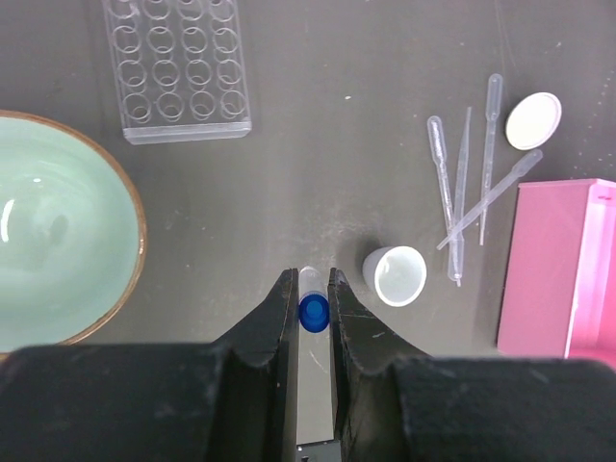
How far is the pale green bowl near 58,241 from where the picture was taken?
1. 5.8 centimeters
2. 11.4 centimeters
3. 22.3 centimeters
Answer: 3.
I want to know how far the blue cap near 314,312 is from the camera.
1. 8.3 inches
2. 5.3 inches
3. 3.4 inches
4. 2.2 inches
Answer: 2.
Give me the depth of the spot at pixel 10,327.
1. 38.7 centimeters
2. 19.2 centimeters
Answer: 2.
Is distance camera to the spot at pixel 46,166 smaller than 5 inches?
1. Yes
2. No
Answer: 2.
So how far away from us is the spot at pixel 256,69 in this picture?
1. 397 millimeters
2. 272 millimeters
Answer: 2.
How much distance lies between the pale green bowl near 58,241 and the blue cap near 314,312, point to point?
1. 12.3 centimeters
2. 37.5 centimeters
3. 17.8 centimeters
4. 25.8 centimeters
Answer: 3.
